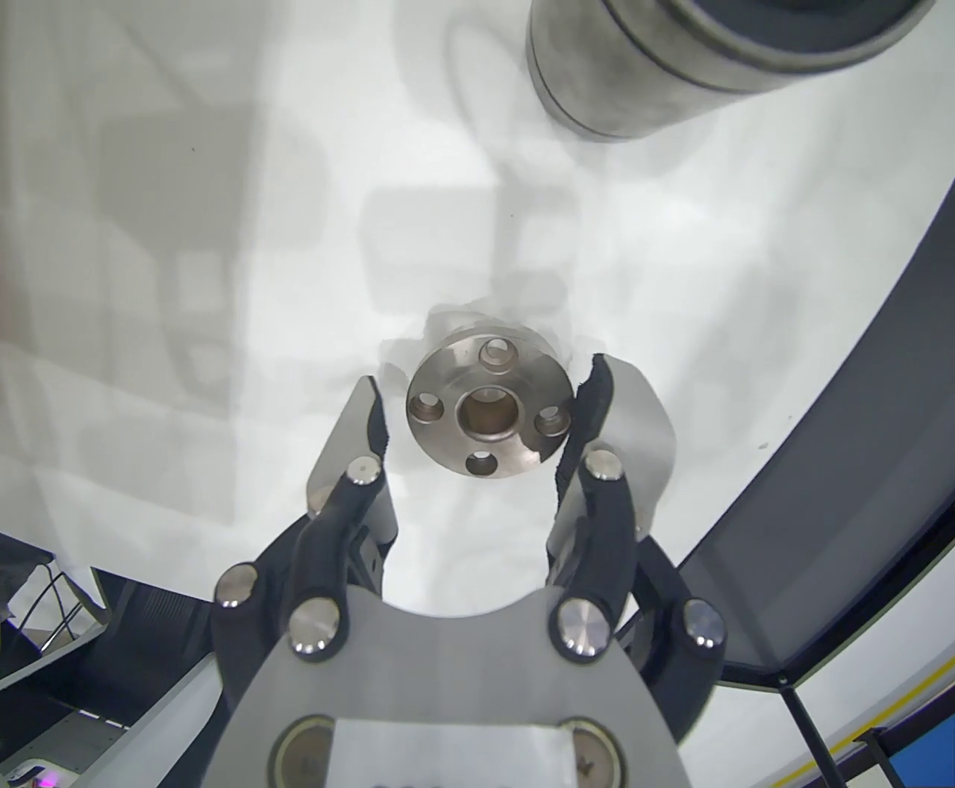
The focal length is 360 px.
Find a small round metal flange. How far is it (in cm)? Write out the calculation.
Location: (489, 413)
Edges: (416, 439), (561, 366)
Apparent span = sqrt((561 - 416)**2 + (439 - 366)**2) = 162 px
Actual span ~ 5.2 cm
Depth = focal length * actual span / apparent span = 360 * 5.2 / 162 = 11.6 cm
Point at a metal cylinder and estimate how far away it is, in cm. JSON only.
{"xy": [671, 68], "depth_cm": 4.7}
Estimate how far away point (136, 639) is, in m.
0.544
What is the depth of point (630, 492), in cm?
7.8
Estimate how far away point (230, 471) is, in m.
0.166
